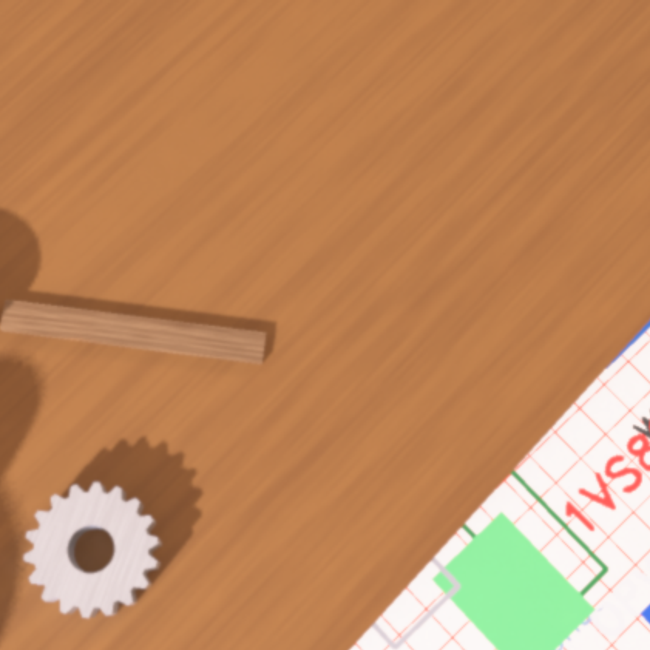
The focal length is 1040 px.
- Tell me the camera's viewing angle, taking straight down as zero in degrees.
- 16 deg
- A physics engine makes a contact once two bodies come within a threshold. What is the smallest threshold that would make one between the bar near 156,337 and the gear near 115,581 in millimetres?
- 42 mm
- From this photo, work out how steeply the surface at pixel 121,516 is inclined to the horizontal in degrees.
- 0 deg
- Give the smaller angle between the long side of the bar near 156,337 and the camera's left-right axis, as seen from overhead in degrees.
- 6 deg
